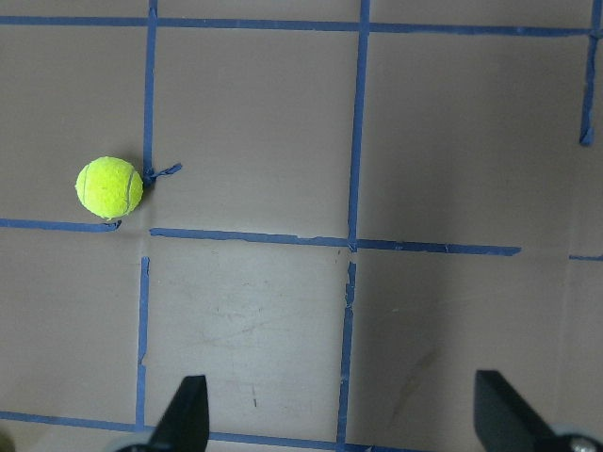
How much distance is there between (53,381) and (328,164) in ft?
1.397

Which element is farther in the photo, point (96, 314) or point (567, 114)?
point (96, 314)

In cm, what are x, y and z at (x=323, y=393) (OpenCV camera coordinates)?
(2.1, 19.6, 50.8)

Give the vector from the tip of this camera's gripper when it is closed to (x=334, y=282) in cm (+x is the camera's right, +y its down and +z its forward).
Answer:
(2.1, 0.8, 33.9)

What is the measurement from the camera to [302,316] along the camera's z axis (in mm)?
504

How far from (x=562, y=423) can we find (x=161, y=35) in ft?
2.081

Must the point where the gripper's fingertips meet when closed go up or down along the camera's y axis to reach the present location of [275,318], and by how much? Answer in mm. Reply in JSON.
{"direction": "down", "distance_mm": 50}

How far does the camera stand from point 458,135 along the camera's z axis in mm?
480

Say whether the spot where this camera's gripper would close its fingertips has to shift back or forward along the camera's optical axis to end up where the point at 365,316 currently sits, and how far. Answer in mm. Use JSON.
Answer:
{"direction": "forward", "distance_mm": 339}

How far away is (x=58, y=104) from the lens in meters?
0.509

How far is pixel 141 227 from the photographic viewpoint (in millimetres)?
511

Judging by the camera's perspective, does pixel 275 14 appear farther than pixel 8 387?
No

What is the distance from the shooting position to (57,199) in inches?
20.33

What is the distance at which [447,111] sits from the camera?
0.479 meters

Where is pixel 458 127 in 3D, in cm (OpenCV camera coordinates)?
(16.8, -10.8, 48.0)

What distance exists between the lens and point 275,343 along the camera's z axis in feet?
1.668

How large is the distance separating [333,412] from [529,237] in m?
0.299

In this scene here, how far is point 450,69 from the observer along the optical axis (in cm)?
47.6

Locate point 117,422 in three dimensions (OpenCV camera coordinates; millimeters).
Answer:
(-229, 240, 529)

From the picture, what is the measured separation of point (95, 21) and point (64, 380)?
1.409 feet

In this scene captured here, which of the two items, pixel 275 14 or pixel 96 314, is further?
pixel 96 314

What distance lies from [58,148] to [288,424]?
1.389 feet

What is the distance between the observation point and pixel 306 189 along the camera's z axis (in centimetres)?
49.5

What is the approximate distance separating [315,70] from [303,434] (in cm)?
42.1

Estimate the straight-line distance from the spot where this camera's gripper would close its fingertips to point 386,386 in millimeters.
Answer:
374
